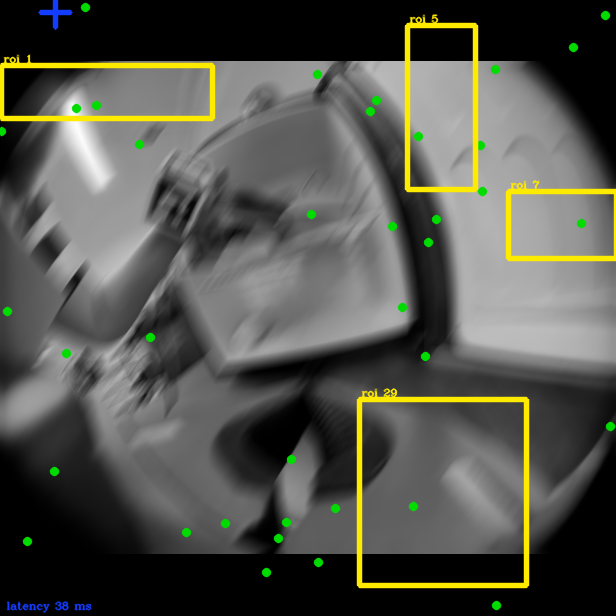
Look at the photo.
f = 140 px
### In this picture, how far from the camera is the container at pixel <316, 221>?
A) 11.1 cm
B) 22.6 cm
B)

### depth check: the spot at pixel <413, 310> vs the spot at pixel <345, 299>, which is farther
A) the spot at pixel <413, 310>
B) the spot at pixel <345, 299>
B)

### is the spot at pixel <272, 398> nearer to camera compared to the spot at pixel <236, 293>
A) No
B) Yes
B)

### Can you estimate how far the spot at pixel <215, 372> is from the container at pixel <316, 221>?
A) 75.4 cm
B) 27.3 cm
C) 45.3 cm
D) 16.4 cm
C)

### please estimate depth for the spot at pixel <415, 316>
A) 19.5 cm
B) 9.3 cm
A)

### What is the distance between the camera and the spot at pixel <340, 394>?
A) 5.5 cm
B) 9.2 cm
B)

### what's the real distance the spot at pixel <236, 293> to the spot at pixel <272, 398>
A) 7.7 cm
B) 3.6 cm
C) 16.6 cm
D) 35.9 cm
D)

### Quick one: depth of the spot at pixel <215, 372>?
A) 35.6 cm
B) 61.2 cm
A)

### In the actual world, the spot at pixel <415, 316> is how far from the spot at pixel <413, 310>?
1.0 cm.

